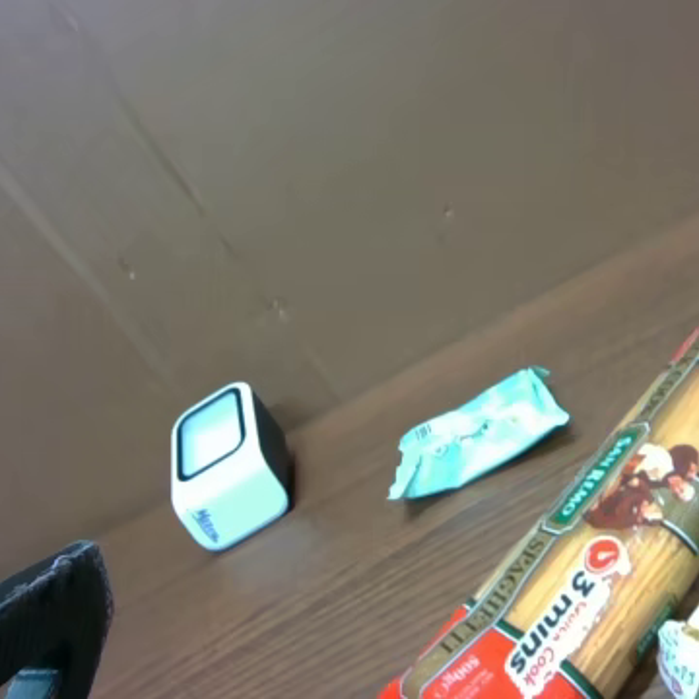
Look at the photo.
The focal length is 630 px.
pointing at the pasta pack at (550,633): required horizontal and vertical move
A) left: 5.6cm, up: 14.6cm B) right: 5.6cm, down: 14.6cm C) right: 5.6cm, up: 14.6cm D) left: 5.6cm, down: 14.6cm
=> B) right: 5.6cm, down: 14.6cm
In gripper-forward terms, how far away is the pasta pack at (550,633) from the tips?
A) 11.6cm B) 23.0cm
=> A) 11.6cm
